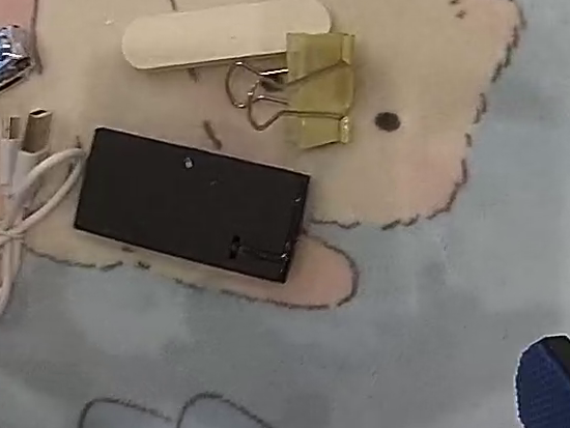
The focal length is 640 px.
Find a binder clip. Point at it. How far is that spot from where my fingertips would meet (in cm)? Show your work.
Where the fingertips would meet: at (255, 328), depth: about 12.9 cm
Binder clip: at (313, 89), depth: about 18.6 cm
Ahead = object depth - fingertip depth = 18.6 - 12.9 = 5.7 cm
Right of the fingertips: about 1.7 cm
Down from the fingertips: about -5.5 cm
Total distance = sqrt(ahead^2 + right^2 + down^2) = sqrt(5.7^2 + 1.7^2 + (-5.5)^2) = 8.1 cm
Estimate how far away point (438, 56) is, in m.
0.189
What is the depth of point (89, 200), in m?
0.193
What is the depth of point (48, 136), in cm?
20.2
